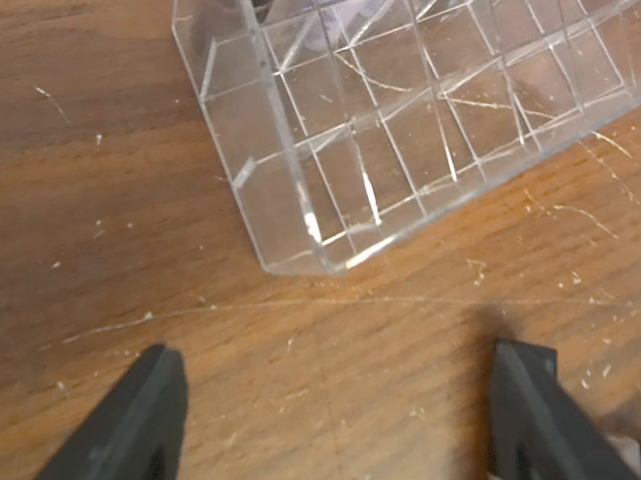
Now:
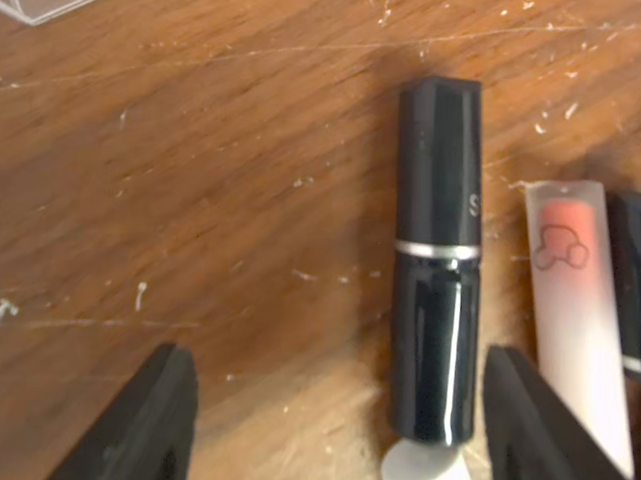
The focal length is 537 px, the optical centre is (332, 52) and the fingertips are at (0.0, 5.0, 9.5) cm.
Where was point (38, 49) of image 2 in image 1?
[234, 279]
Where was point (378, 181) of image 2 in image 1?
[470, 417]
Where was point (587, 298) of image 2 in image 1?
out of view
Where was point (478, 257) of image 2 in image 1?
out of view
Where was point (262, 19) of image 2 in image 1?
[395, 272]
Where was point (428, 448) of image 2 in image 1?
out of view
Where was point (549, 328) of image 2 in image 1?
out of view
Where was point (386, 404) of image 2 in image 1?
out of view
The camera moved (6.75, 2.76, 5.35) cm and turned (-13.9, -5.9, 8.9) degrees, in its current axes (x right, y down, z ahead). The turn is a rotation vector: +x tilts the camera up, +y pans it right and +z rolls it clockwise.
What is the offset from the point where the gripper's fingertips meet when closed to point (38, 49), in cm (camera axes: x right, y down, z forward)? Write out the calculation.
In image 1: (234, 279)
Lens distortion: small
With the camera's turn undone = (234, 279) rotated by (13.9, 5.9, -8.9) degrees = (319, 143)
Disparity in x = 319 - 38 = 281 px
Pixels from centre = 319 - 332 = -13 px
Depth = (focal length * move right - pixels from centre * move ahead) / disparity = (537 * 6.75 - (-13) * 5.35) / 281 = (3624.75 - (-69.55)) / 281 = 3694.3 / 281 = 13.1 cm
Right of the camera = (x - centre x) * depth / focal length = (38 - 332) * 13.1 / 537 = -7.2 cm
Down from the camera = (y - centre y) * depth / focal length = (49 - 52) * 13.1 / 537 = -0.1 cm
Offset = (right, down, depth) - fingertips = (-7.2, -0.1, 13.1) - (0.0, 5.0, 9.5) = (-7.2, -5.1, 3.6) cm
Is that point where the fingertips would close? no
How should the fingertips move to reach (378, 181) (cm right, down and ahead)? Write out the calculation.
In image 1: (470, 417)
Lens distortion: small
With the camera's turn undone = (470, 417) rotated by (13.9, 5.9, -8.9) degrees = (552, 233)
Disparity in x = 552 - 378 = 174 px
Pixels from centre = 552 - 332 = 220 px
Depth = (focal length * move right - pixels from centre * move ahead) / disparity = (537 * 6.75 - 220 * 5.35) / 174 = (3624.75 - 1177) / 174 = 2447.75 / 174 = 14.1 cm
Right of the camera ~ 1.2 cm
Down from the camera ~ 3.1 cm
Offset = (right, down, depth) - fingertips = (1.2, 3.1, 14.1) - (0.0, 5.0, 9.5) = (1.2, -1.9, 4.6) cm
Is that point where the fingertips would close? no
